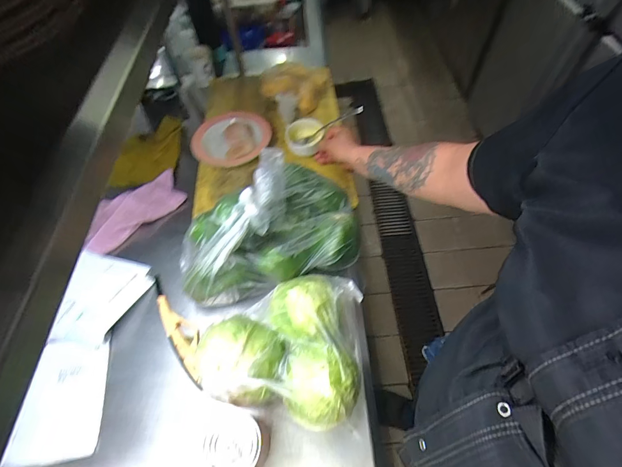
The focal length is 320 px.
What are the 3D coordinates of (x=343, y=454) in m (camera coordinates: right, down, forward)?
(0.054, 0.362, 0.530)

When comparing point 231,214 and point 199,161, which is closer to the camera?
point 231,214

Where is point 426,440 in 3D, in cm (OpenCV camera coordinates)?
(11.4, 20.4, 31.9)

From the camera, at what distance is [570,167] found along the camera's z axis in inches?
9.59

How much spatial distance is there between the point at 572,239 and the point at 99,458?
0.741 meters

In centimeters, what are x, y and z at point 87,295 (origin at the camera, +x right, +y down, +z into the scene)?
(-45.9, 12.7, 66.5)

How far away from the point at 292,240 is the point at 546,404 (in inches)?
18.11

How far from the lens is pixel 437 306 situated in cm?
160.3

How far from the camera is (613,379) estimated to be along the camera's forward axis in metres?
0.177

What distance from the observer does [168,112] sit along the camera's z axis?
1052 millimetres

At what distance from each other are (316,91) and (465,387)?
3.027 ft

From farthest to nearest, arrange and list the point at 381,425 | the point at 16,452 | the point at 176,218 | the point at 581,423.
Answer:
1. the point at 381,425
2. the point at 176,218
3. the point at 16,452
4. the point at 581,423

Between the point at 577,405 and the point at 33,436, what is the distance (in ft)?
2.571

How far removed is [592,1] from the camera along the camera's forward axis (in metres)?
1.245

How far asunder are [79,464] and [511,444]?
664 mm

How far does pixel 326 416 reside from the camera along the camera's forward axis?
1.525ft

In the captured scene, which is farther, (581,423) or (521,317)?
(521,317)

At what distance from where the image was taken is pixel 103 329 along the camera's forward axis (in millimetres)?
648

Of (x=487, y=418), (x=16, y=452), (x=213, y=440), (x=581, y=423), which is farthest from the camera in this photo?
(x=16, y=452)

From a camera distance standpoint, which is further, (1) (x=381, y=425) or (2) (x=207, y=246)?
(1) (x=381, y=425)

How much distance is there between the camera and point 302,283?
56.5 centimetres

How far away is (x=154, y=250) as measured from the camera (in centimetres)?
76.7

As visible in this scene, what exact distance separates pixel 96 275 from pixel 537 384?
2.507 feet
